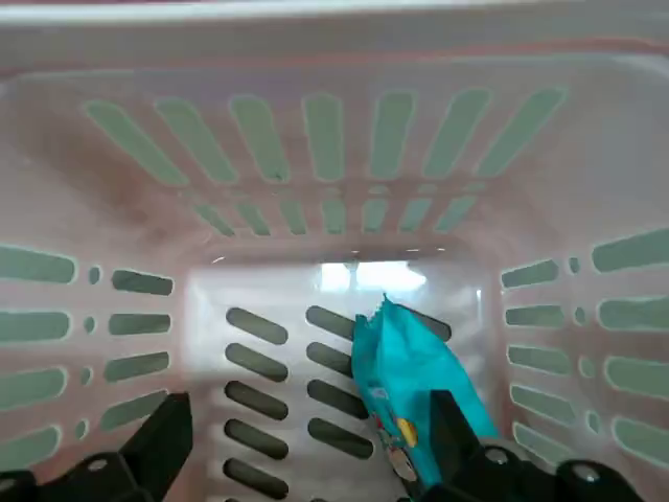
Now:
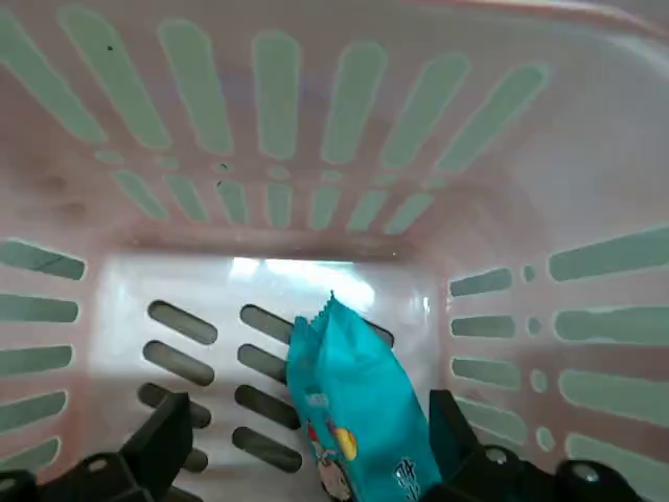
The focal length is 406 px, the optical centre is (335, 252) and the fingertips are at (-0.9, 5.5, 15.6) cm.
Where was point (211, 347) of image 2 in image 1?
[283, 347]
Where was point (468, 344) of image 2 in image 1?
[522, 333]
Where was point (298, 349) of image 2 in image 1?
[360, 346]
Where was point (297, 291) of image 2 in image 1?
[357, 290]
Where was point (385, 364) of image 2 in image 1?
[439, 358]
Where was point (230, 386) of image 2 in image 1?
[302, 381]
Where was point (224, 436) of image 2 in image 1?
[300, 427]
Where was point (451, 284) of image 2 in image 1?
[503, 276]
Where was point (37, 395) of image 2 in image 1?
[144, 395]
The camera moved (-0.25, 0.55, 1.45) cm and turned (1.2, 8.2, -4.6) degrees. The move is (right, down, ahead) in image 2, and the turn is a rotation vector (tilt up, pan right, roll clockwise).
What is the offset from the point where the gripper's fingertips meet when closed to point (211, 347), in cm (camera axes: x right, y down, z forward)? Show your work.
Same point in image 1: (283, 347)
Lens distortion: small
Corrected for the turn = (283, 347) rotated by (-1.2, -8.2, 4.6) degrees = (214, 352)
Parallax in y = 352 - 347 = 5 px, too small to triangulate
Estimated depth: about 18.5 cm
Right of the camera = (x - centre x) * depth / focal length = (211 - 335) * 18.5 / 406 = -5.7 cm
Down from the camera = (y - centre y) * depth / focal length = (347 - 252) * 18.5 / 406 = 4.3 cm
From the fingertips = (right, down, depth) - fingertips = (-5.7, 4.3, 18.5) - (-0.9, 5.5, 15.6) = (-4.8, -1.2, 2.9) cm
Would the fingertips close on that exact spot? no
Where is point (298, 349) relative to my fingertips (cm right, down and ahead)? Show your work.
Same point in image 1: (360, 346)
Lens distortion: small
Corrected for the turn = (360, 346) rotated by (-1.2, -8.2, 4.6) degrees = (294, 355)
Parallax in y = 355 - 349 = 6 px, too small to triangulate
Estimated depth: about 16.3 cm
Right of the camera = (x - centre x) * depth / focal length = (298 - 335) * 16.3 / 406 = -1.5 cm
Down from the camera = (y - centre y) * depth / focal length = (349 - 252) * 16.3 / 406 = 3.9 cm
From the fingertips = (right, down, depth) - fingertips = (-1.5, 3.9, 16.3) - (-0.9, 5.5, 15.6) = (-0.6, -1.6, 0.7) cm
Would the fingertips close on that exact spot? maybe
